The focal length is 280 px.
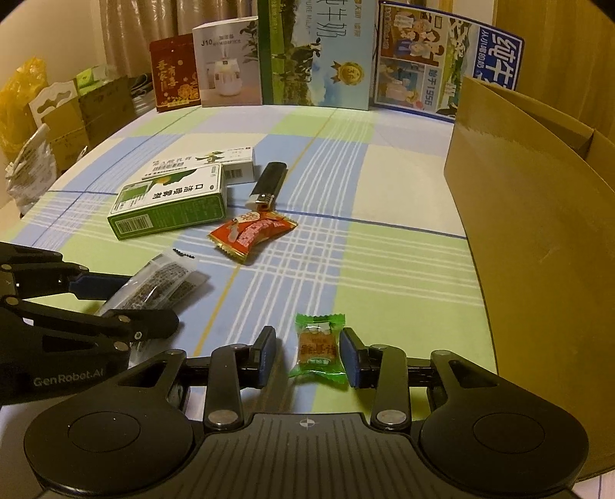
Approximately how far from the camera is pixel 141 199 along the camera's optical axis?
0.763ft

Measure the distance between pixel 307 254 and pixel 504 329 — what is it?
0.153 meters

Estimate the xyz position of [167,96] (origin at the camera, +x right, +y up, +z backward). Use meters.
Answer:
(-0.296, 0.363, -0.490)

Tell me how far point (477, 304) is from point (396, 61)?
0.463 metres

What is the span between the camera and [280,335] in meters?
0.175

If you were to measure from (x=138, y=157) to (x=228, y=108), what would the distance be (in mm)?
220

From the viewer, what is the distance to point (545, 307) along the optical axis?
10.8cm

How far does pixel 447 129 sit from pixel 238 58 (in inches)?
15.88

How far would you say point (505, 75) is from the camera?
34.6cm

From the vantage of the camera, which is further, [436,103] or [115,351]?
[436,103]

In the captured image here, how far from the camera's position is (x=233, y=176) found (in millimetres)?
286

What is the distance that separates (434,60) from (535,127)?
0.415 m

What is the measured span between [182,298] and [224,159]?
160mm

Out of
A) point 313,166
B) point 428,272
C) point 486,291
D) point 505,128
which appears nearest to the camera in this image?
point 505,128

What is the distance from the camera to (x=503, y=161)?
0.158 metres

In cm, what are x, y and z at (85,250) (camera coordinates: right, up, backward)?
(-22.3, 1.6, -23.0)

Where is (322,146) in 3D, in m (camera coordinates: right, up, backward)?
(0.023, 0.156, -0.356)

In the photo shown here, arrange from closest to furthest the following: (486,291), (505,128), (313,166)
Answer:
1. (505,128)
2. (486,291)
3. (313,166)

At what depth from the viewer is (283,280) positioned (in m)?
0.205

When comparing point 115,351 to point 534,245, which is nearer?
point 115,351

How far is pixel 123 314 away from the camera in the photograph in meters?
0.130

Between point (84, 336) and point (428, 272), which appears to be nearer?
point (84, 336)

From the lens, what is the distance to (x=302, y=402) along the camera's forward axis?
14.5cm
